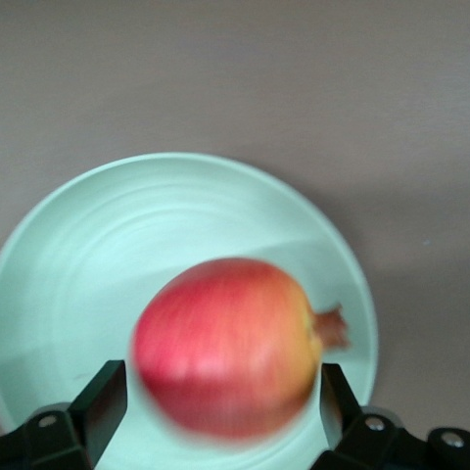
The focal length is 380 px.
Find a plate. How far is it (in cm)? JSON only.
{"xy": [73, 265], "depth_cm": 23.1}
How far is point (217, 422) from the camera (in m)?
0.127
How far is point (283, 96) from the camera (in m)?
0.226
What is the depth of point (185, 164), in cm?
21.4
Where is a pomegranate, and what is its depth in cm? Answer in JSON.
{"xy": [230, 343], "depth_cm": 12.9}
